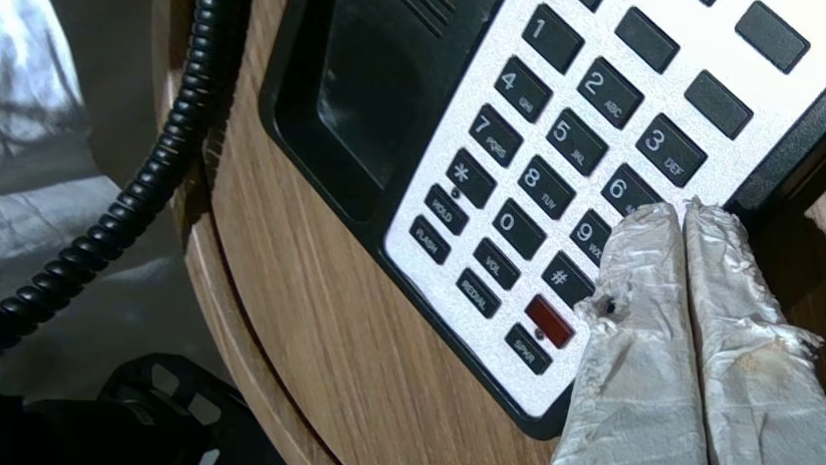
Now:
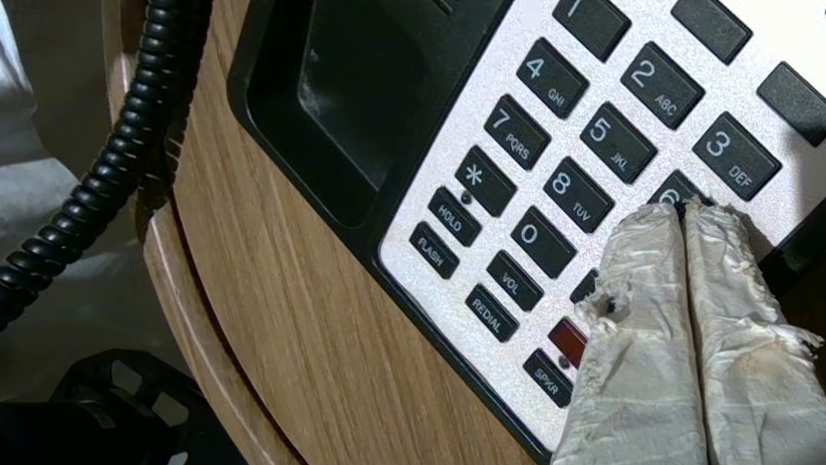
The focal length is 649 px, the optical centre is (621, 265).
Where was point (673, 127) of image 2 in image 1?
[620, 127]
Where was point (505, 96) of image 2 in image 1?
[485, 105]
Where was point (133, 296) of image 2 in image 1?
[173, 303]
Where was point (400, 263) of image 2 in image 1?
[402, 252]
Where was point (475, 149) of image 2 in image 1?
[462, 150]
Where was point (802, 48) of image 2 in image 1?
[718, 58]
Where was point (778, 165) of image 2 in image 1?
[703, 156]
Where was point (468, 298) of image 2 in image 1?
[458, 281]
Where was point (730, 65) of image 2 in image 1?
[662, 74]
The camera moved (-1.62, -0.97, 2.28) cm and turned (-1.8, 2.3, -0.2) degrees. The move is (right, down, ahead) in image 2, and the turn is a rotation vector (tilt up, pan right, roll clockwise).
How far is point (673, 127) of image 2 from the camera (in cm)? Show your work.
Match in image 1: (620, 127)
Lens distortion: small
Corrected for the turn = (620, 127) rotated by (1.8, -2.3, 0.2) degrees = (594, 105)
Disparity in x = 594 − 673 = -79 px
Pixels from centre = 594 − 621 = -27 px
Depth = (focal length × move right − pixels from centre × move ahead) / disparity = (649 × (-1.62) − (-27) × 2.28) / (-79) = (-1051.38 − (-61.56)) / (-79) = -989.82 / (-79) = 12.5 cm
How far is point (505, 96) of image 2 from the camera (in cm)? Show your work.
Match in image 1: (485, 105)
Lens distortion: small
Corrected for the turn = (485, 105) rotated by (1.8, -2.3, 0.2) degrees = (457, 81)
Disparity in x = 457 − 505 = -48 px
Pixels from centre = 457 − 621 = -164 px
Depth = (focal length × move right − pixels from centre × move ahead) / disparity = (649 × (-1.62) − (-164) × 2.28) / (-48) = (-1051.38 − (-373.92)) / (-48) = -677.46 / (-48) = 14.1 cm
